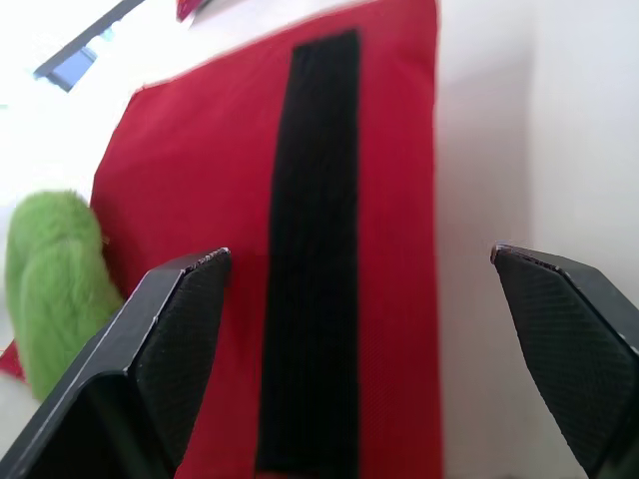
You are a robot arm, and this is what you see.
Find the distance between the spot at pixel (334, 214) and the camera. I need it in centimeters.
10.0

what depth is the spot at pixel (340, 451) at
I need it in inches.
3.3

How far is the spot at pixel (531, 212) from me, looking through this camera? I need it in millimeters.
120

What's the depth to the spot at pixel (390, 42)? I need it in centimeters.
11.4

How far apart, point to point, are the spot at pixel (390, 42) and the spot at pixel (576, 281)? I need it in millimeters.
82

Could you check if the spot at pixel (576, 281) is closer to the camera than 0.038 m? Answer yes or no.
no

